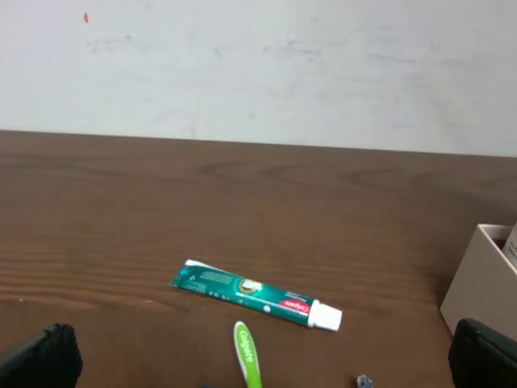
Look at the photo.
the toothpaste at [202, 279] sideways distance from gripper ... left: 2 inches
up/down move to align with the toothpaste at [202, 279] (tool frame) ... down: 5 inches
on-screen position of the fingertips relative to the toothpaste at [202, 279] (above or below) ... below
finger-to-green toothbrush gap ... 8 inches
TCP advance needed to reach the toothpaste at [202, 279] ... 8 inches
